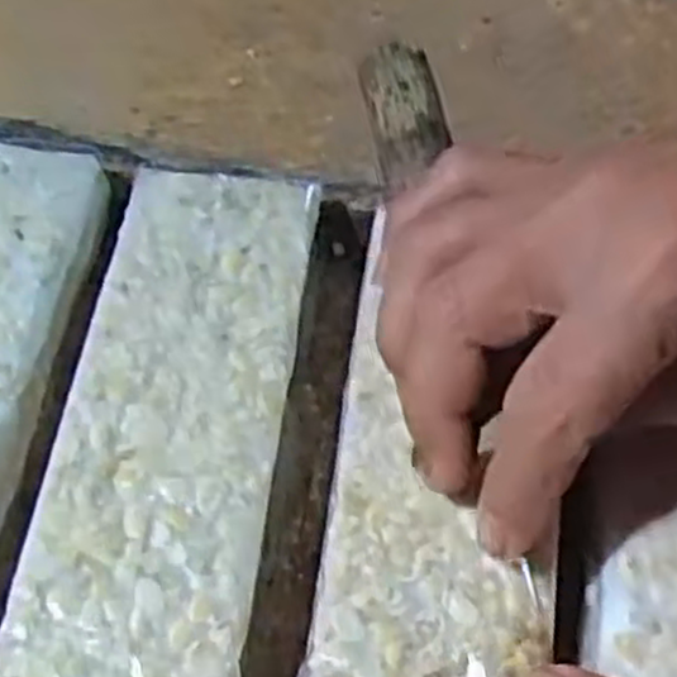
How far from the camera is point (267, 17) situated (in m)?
0.462

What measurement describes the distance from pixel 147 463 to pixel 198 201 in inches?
3.85

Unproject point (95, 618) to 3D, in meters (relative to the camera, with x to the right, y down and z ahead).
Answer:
(-0.063, 0.072, 0.252)

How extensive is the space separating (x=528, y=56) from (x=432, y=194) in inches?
8.12

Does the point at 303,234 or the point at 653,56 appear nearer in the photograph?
the point at 303,234

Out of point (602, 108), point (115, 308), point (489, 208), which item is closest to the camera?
point (489, 208)

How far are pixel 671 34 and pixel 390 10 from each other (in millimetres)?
123

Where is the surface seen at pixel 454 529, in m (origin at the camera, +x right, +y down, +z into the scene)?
(0.032, 0.052, 0.276)

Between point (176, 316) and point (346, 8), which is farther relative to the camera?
point (346, 8)

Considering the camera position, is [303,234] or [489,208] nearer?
[489,208]

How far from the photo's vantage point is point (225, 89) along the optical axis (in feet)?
1.440

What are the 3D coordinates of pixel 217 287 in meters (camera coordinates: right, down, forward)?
(-0.038, -0.016, 0.314)

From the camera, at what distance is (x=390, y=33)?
0.461 meters

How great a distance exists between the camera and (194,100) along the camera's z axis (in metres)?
0.436

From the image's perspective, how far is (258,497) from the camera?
27.7 centimetres

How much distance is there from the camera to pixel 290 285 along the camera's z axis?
1.043 ft

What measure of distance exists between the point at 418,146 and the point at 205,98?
0.511 feet

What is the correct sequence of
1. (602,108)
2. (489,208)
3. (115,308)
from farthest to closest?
(602,108)
(115,308)
(489,208)

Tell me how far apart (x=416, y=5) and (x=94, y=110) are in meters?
0.152

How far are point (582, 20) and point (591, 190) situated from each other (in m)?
0.241

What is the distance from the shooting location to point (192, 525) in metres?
0.269

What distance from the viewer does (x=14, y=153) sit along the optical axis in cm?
34.2

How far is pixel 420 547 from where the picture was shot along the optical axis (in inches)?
10.69
